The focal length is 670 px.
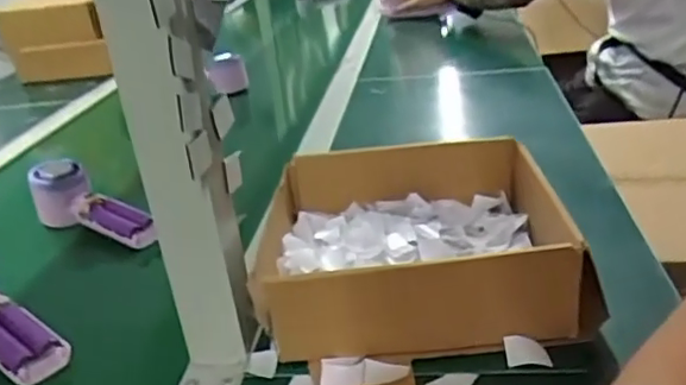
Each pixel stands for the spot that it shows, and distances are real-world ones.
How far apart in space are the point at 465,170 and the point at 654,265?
192 millimetres

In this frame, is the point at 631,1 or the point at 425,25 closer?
the point at 631,1

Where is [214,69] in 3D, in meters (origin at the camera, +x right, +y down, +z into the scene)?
(-0.204, -0.196, 1.087)

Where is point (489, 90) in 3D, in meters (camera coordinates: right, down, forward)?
(0.221, -0.153, 1.020)

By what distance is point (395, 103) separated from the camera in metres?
1.02

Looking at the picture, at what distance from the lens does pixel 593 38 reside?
1449 mm

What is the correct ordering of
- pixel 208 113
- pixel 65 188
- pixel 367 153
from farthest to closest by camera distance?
1. pixel 65 188
2. pixel 367 153
3. pixel 208 113

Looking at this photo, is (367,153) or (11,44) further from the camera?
(11,44)

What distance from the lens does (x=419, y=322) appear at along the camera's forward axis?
433mm

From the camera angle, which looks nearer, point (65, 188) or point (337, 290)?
point (337, 290)

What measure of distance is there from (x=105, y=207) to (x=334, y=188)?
9.25 inches

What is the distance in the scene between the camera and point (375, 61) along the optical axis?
153.4 centimetres

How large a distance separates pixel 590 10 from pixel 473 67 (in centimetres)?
46.3

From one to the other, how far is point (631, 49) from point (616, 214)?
29.95 inches

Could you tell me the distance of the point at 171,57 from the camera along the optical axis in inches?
14.31

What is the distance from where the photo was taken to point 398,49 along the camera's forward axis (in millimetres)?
1535

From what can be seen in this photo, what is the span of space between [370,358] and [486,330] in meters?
0.08

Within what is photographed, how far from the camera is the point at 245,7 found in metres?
2.12

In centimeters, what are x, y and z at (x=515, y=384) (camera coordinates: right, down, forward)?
(10.6, 11.8, 40.8)

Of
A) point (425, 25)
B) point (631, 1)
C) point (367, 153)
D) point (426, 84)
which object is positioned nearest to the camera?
point (367, 153)

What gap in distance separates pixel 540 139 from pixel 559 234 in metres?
0.11

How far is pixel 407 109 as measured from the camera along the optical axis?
1013mm

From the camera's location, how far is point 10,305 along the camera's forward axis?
1.706 feet
